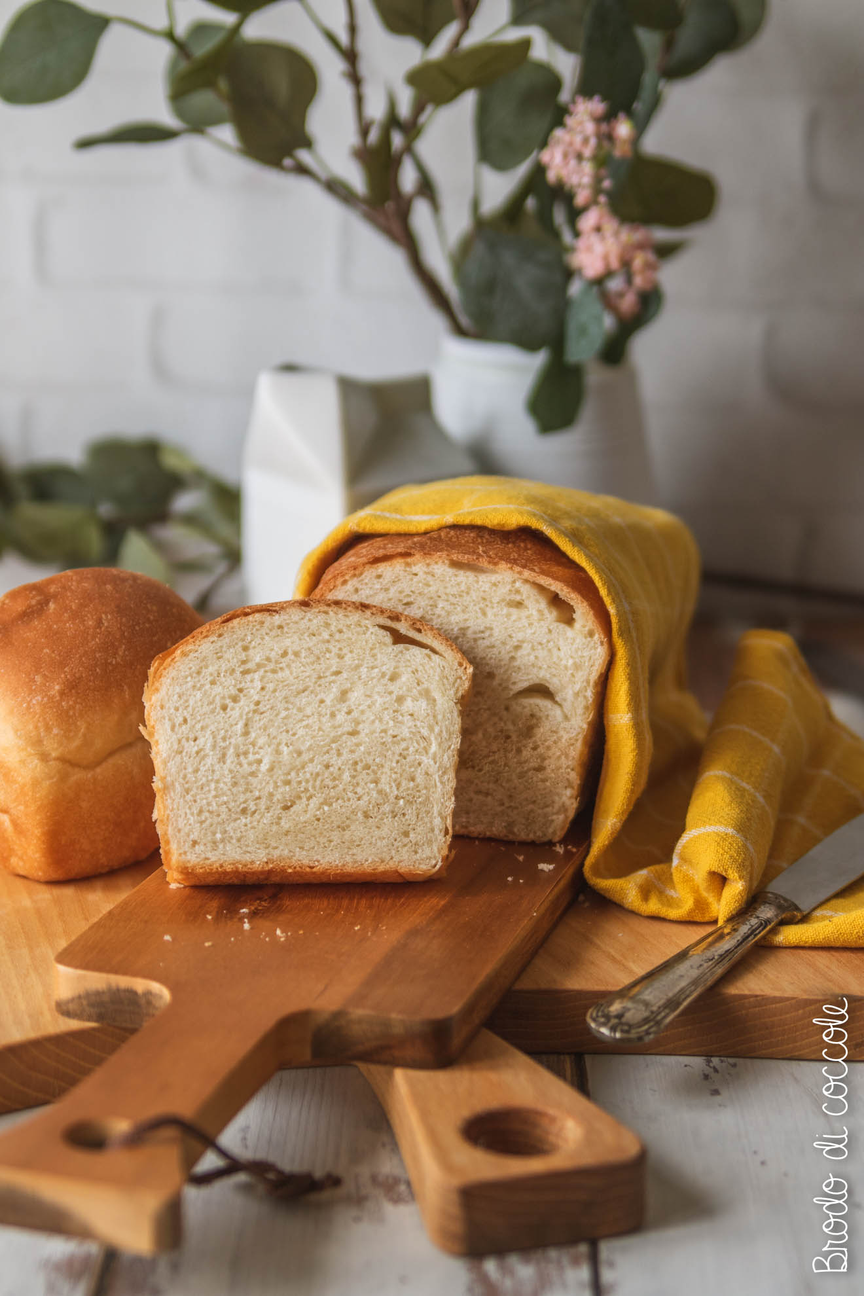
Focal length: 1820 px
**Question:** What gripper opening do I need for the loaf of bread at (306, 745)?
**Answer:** 10.7 cm.

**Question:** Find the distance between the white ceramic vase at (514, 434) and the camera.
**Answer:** 86.3 cm.

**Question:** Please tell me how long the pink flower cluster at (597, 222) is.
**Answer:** 9.7 cm.

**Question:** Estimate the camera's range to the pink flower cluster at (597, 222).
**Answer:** 78.5 cm.

